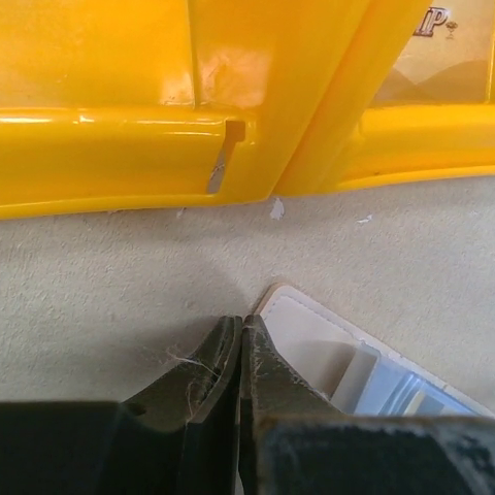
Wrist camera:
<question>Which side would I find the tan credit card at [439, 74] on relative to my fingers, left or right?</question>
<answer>right</answer>
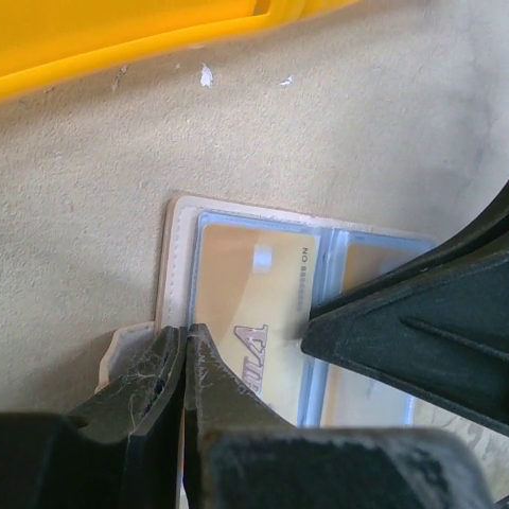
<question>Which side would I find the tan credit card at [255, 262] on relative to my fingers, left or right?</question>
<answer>right</answer>
